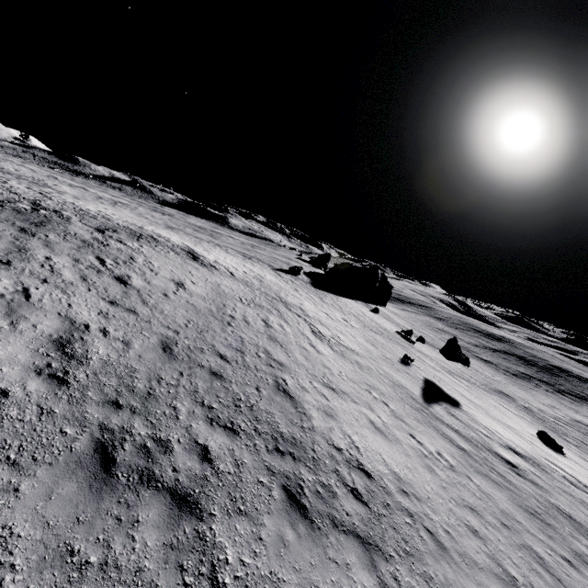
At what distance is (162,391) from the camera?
7.71 m

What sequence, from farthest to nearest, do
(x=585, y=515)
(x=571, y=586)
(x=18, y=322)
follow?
(x=585, y=515) → (x=571, y=586) → (x=18, y=322)

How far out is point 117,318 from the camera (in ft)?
32.0

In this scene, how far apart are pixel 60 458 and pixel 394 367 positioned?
2102 centimetres

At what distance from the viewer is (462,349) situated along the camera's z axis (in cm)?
6116

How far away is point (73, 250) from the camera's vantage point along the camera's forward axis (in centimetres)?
1334

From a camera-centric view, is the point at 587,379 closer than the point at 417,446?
No

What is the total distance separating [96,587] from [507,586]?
30.3 ft

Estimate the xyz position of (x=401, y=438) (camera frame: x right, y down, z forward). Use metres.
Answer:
(4.22, 5.71, 11.60)

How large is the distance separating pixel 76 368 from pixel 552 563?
14794 mm

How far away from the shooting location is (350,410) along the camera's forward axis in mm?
11586

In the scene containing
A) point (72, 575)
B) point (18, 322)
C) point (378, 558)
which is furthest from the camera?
point (18, 322)

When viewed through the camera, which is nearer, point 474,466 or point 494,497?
point 494,497

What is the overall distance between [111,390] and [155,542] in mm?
3576

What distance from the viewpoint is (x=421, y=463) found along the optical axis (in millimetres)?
10594

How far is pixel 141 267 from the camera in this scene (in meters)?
15.0

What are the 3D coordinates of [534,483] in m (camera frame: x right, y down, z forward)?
(11.73, 9.26, 14.35)

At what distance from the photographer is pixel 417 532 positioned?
294 inches

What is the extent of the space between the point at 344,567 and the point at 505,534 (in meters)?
6.91

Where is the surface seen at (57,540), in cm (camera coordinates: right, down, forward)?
(-346, 361, 430)

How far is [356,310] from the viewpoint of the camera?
39562 mm

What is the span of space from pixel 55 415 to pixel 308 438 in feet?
20.3
